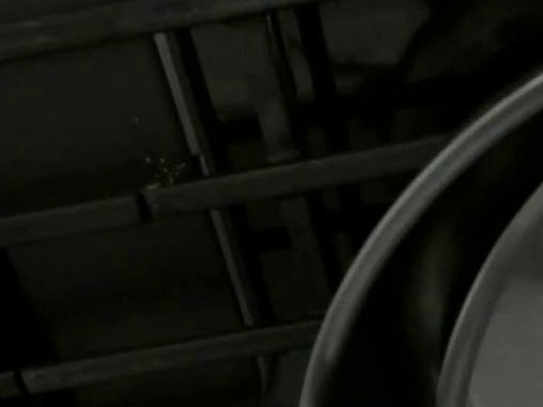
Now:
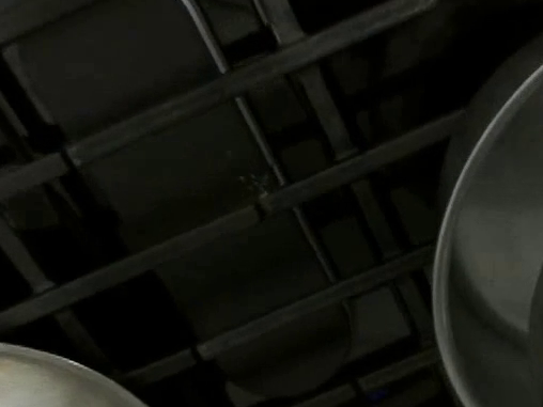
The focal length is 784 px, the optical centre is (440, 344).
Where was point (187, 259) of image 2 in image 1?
[38, 249]
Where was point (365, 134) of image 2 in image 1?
[317, 136]
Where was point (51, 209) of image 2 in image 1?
out of view
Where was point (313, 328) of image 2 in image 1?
[197, 383]
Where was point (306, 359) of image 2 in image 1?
out of view
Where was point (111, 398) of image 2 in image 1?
out of view
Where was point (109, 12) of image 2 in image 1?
out of view
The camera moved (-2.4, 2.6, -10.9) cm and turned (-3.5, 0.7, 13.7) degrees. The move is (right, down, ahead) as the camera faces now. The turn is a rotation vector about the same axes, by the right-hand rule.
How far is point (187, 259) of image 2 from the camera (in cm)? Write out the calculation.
Match in image 1: (38, 249)
Lens distortion: small
Corrected for the turn = (38, 249) rotated by (3.5, -0.7, -13.7) degrees = (7, 300)
Shift in x = 7 − 187 = -180 px
Pixels from centre = 7 − 440 = -433 px
Depth = (focal length × move right − pixels from centre × move ahead) ÷ shift = (784 × (-2.4) − (-433) × (-10.9)) ÷ (-180) = (-1881.6 − 4719.7) ÷ (-180) = -6601.3 ÷ (-180) = 36.7 cm
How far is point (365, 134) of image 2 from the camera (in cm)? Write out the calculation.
Match in image 1: (317, 136)
Lens distortion: small
Corrected for the turn = (317, 136) rotated by (3.5, -0.7, -13.7) degrees = (253, 121)
Shift in x = 253 − 365 = -112 px
Pixels from centre = 253 − 440 = -187 px
Depth = (focal length × move right − pixels from centre × move ahead) ÷ shift = (784 × (-2.4) − (-187) × (-10.9)) ÷ (-112) = (-1881.6 − 2038.3) ÷ (-112) = -3919.9 ÷ (-112) = 35.0 cm
